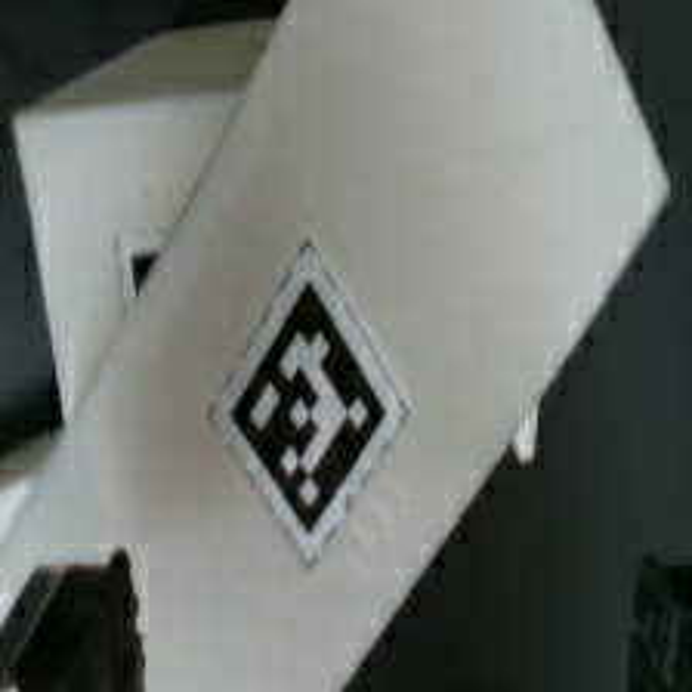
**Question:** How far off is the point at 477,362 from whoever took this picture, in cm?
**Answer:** about 8.8 centimeters

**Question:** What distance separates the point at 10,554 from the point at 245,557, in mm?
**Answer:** about 43 millimeters

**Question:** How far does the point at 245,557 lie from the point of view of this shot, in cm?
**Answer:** about 9.3 centimeters

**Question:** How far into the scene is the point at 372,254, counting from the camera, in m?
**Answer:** about 0.083 meters

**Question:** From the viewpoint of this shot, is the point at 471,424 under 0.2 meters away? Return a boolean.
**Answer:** true

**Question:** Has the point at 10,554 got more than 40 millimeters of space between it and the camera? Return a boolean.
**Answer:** true

